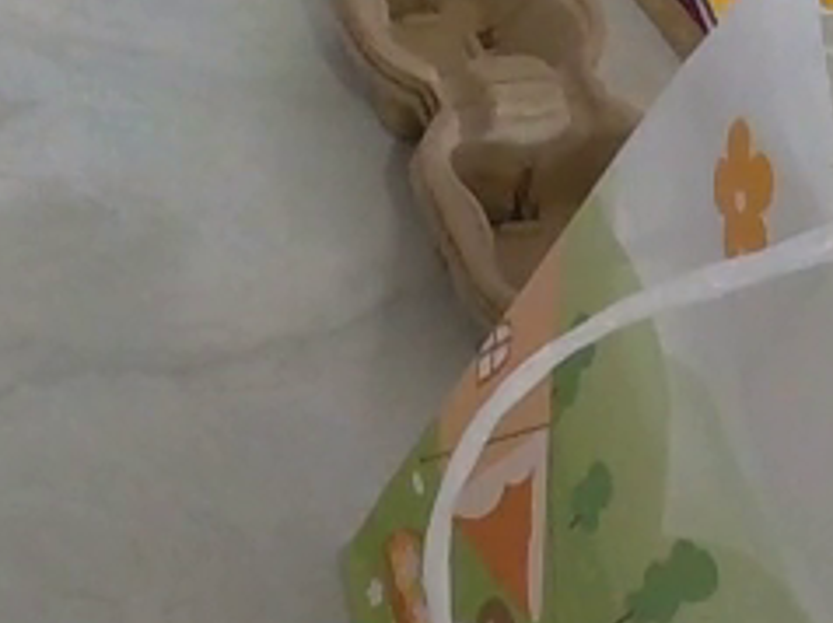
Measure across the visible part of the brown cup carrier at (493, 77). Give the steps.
True size ≈ 9.3 cm
Edges: (386, 126), (603, 28)
Size in pixels = √((603 - 386)² + (126 - 28)²) = 238 px
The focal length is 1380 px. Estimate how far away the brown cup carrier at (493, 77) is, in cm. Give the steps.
Distance = focal length × true size / size in pixels = 1380 × 9.3 / 238 = 53.9 cm
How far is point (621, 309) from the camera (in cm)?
22.6
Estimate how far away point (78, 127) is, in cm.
51.2
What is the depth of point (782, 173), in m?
0.219
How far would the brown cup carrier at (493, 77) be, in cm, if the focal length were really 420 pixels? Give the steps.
Distance = focal length × true size / size in pixels = 420 × 9.3 / 238 = 16.4 cm
